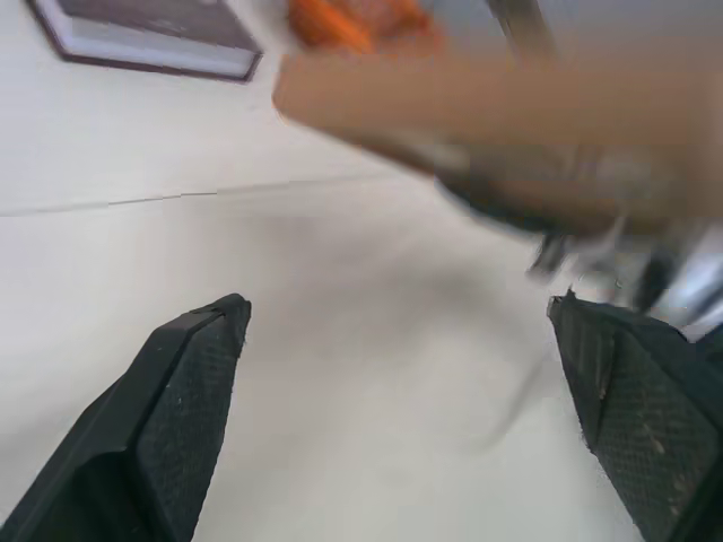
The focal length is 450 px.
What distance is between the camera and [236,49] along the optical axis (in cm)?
44.5

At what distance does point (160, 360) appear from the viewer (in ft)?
0.224

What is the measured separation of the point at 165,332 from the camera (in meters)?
0.075

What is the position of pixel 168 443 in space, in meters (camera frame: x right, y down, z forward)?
(-0.028, 0.025, 0.063)

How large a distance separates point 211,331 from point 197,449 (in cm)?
2.1

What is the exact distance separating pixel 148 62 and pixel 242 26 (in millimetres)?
122

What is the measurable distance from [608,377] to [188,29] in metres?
0.466

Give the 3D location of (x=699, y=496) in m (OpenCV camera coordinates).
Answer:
(0.046, 0.030, 0.060)

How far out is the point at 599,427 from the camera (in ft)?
0.267

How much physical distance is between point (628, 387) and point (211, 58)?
48.1cm

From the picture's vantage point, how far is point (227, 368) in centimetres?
9.1

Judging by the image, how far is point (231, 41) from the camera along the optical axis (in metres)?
0.445

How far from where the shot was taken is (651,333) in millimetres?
72

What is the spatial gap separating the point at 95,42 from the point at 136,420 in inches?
16.91

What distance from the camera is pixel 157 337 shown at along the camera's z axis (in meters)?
0.075

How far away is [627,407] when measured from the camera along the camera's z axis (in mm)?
73

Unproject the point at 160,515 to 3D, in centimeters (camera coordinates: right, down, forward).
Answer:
(-2.8, 3.4, 6.1)
